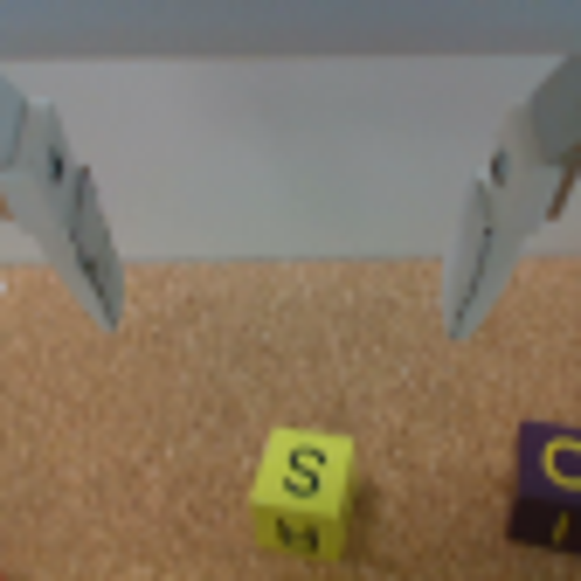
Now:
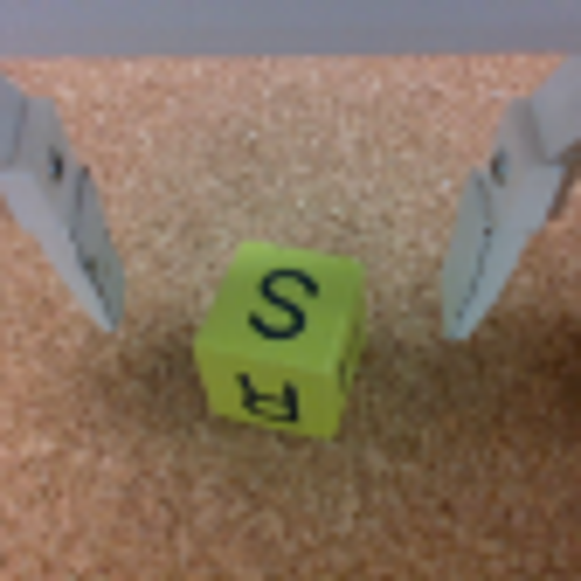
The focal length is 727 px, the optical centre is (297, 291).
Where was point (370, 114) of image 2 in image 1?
[348, 319]
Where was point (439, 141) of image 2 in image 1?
[398, 340]
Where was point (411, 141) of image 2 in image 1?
[379, 340]
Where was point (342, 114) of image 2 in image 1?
[329, 320]
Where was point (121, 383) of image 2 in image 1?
[192, 529]
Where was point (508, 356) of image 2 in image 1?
[453, 496]
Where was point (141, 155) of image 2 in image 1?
[189, 357]
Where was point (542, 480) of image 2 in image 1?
out of view
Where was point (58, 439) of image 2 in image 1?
[154, 571]
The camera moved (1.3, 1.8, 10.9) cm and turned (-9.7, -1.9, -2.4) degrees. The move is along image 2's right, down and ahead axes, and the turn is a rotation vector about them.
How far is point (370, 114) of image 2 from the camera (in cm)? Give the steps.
Match in image 1: (348, 319)
Lens distortion: small
With the camera's turn undone = (348, 319) rotated by (9.7, 1.9, 2.4) degrees = (374, 198)
Parallax in y = 198 - 114 = 84 px
Pixels from centre = 198 - 291 = -93 px
Depth = (focal length * move down - pixels from centre * move ahead) / parallax = (727 * 1.8 - (-93) * 10.9) / 84 = (1308.6 - (-1013.7)) / 84 = 2322.3 / 84 = 27.6 cm
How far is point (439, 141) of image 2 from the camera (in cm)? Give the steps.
Match in image 1: (398, 340)
Lens distortion: small
With the camera's turn undone = (398, 340) rotated by (9.7, 1.9, 2.4) degrees = (423, 221)
Parallax in y = 221 - 141 = 80 px
Pixels from centre = 221 - 291 = -70 px
Depth = (focal length * move down - pixels from centre * move ahead) / parallax = (727 * 1.8 - (-70) * 10.9) / 80 = (1308.6 - (-763)) / 80 = 2071.6 / 80 = 25.9 cm
